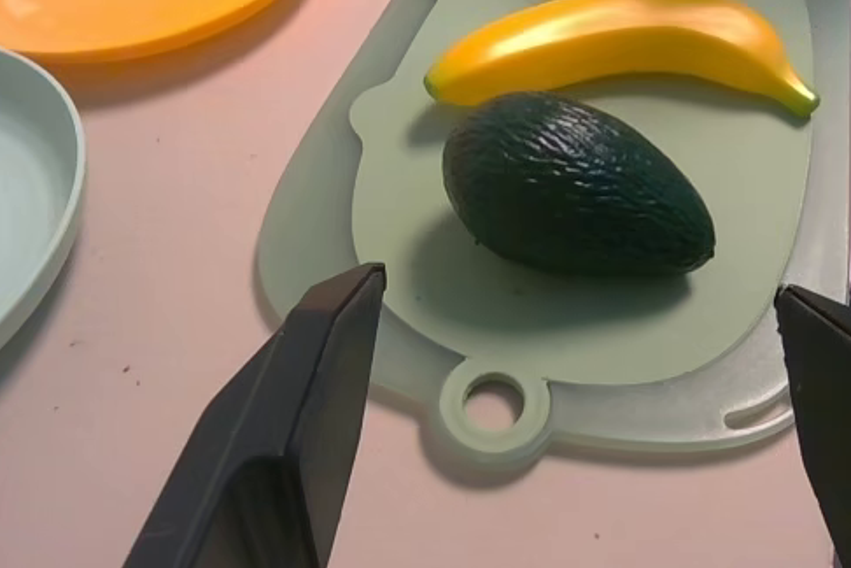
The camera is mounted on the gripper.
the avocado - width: 53 mm
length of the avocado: 93 mm
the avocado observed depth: 207 mm
